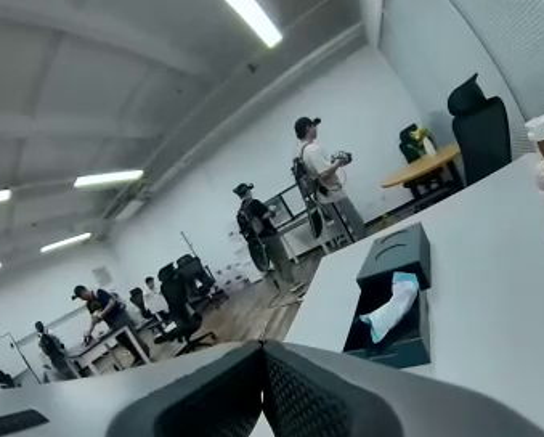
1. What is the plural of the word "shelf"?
The plural of "shelf" is "shelves".
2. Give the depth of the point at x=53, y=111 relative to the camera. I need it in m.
2.3 meters.
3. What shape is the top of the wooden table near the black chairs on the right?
The wooden table top is round.
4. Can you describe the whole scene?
The camera looks at a tilted angle across a white table, where an open dark box holds a pale blue and white item, and dark gripper jaws show at the bottom edge. Behind it is a large room with white walls, ceiling lights, black office chairs and a round wooden table. Several people are in the room, some of them wearing dark caps and carrying gear on their backs.
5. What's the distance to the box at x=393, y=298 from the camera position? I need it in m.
0.4 meters.
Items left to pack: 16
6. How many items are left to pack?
There are 16 items left to pack.
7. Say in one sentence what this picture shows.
A tilted view from a gripper over a white table shows an open dark box with a pale blue and white item in it, with several people standing in a large room behind.
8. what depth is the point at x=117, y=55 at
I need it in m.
2.3 meters.
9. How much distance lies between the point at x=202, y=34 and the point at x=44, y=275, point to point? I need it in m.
5.8 meters.
